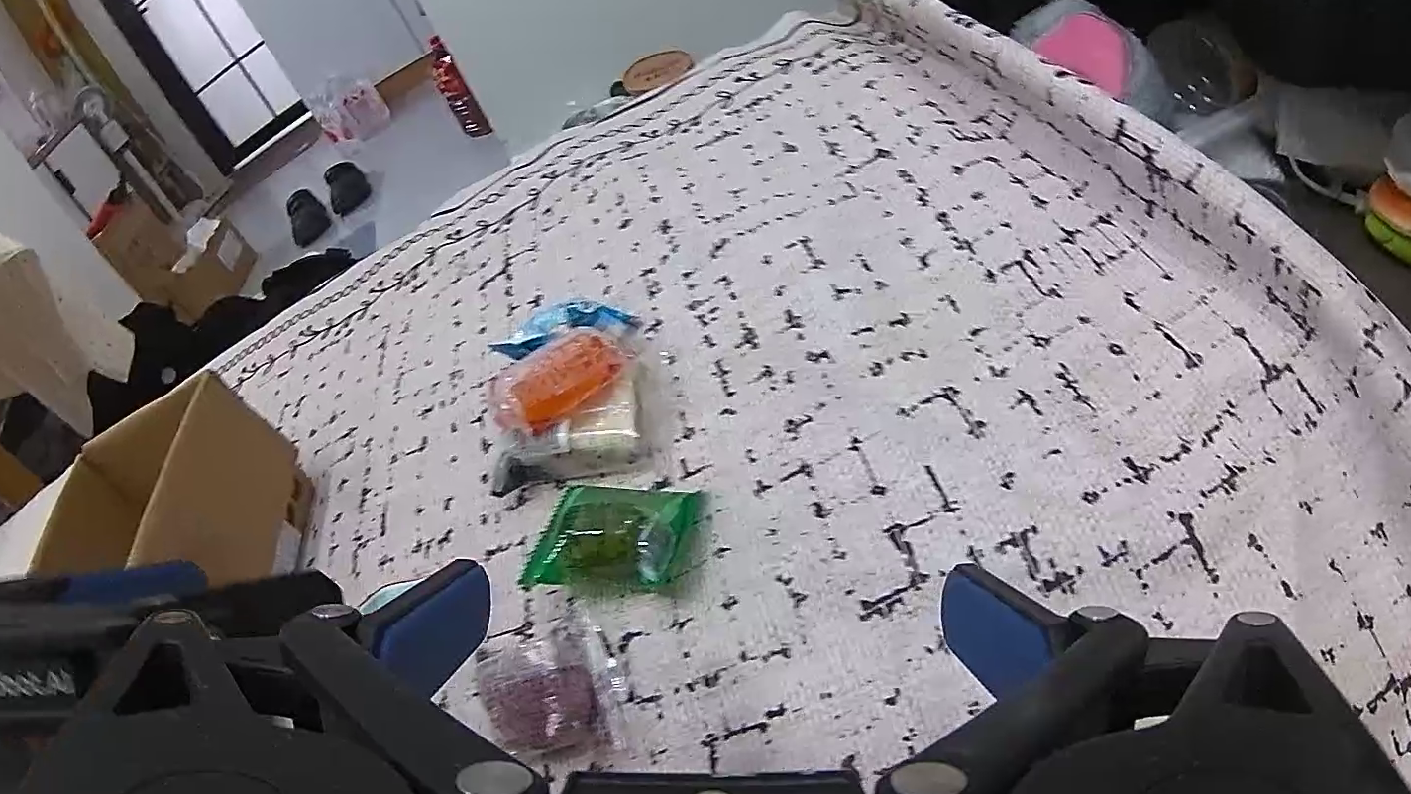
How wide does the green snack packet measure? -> ~1.4 inches
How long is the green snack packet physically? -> ~2.1 inches
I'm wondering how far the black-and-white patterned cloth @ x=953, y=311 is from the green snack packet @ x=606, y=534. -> ~6.3 inches
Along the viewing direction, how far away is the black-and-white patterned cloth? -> ~11.2 inches
